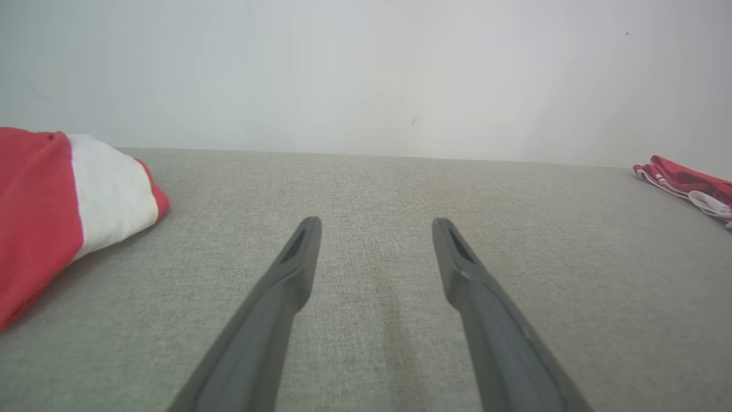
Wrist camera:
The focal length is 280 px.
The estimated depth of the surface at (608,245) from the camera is 22 cm.
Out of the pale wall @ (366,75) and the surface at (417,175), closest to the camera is the surface at (417,175).
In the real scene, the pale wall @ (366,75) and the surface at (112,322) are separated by 44 cm, point to point.
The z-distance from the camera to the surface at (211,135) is 45 cm.
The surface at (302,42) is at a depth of 41 cm.
